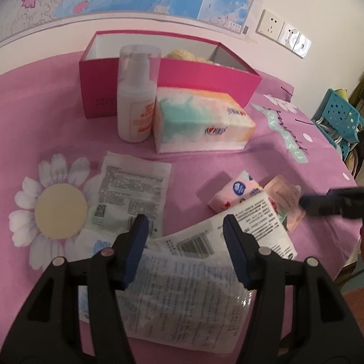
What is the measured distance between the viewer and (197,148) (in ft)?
0.685

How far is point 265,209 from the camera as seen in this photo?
0.487 feet

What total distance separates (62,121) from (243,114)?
0.840ft

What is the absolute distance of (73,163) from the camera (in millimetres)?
163

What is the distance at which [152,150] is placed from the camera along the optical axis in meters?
0.203

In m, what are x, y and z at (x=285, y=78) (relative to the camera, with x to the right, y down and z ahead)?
(0.382, -0.378, 0.465)

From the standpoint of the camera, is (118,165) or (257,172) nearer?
(118,165)

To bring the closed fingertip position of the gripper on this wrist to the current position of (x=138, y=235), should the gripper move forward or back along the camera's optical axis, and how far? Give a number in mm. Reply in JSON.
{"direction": "back", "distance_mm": 41}

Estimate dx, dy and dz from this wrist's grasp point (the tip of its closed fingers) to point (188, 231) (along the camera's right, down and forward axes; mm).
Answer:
(3, 10, 3)

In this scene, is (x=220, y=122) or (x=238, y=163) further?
(x=238, y=163)

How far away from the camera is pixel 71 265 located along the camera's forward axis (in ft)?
0.213

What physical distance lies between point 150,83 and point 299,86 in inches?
26.91

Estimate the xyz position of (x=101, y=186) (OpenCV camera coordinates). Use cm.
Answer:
(-7.9, 0.5, 15.5)

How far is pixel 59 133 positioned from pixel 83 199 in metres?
0.115

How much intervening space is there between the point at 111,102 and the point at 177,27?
276mm

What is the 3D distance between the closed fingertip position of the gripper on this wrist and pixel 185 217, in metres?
0.035

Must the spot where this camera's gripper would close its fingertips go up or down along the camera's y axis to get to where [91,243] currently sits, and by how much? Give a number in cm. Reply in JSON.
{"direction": "down", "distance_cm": 2.5}

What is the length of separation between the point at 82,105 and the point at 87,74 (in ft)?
0.276

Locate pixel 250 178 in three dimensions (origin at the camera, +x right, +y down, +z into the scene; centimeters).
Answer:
(7.5, -0.3, 17.9)

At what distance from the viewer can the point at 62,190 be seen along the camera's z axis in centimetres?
14.7

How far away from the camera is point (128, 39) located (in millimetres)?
245

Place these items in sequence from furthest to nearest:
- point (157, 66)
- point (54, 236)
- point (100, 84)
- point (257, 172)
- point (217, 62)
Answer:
point (217, 62) > point (257, 172) > point (100, 84) > point (157, 66) > point (54, 236)

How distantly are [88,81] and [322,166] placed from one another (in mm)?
460

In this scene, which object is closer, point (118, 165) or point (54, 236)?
point (54, 236)

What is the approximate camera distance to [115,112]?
22.1 cm

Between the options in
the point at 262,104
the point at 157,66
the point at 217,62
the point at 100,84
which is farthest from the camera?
the point at 262,104

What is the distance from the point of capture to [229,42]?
1.101 feet
